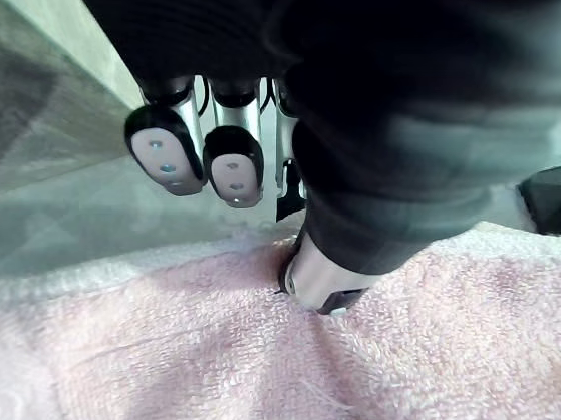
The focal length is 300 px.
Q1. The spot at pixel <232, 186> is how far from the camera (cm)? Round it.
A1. 11cm

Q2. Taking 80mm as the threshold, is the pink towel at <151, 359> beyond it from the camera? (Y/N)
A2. Y

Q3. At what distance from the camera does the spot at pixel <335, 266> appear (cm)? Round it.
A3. 8cm

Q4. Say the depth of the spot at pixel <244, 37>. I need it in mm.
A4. 66mm

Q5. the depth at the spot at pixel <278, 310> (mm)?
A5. 100mm

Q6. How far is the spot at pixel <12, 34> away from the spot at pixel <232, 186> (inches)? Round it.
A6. 4in

